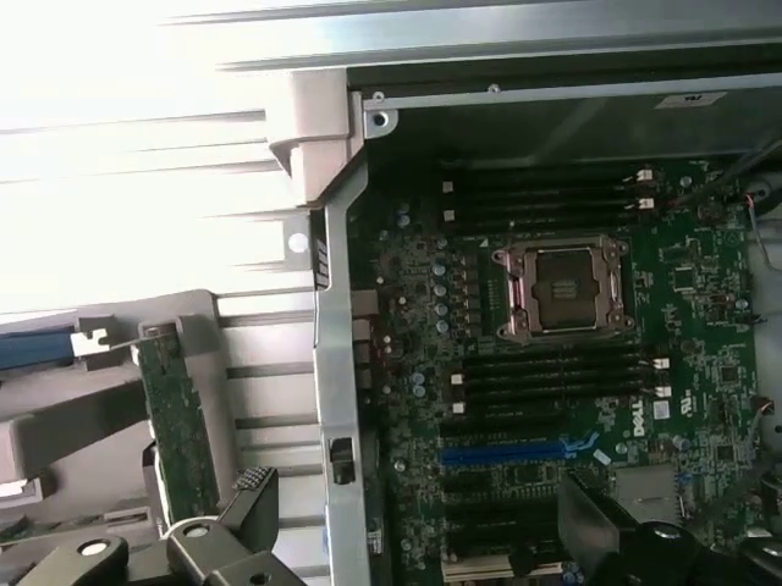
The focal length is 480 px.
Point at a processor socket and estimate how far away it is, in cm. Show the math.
Location: (563, 281)
Edges: (508, 294), (621, 286)
Size in the image = √((621 - 508)² + (294 - 286)²) = 113 px
True size ≈ 8.4 cm
Depth = focal length · true size / size in the image = 480 · 8.4 / 113 = 35.7 cm
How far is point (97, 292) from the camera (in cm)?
37.1
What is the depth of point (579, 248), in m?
0.354
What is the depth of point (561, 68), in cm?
21.4
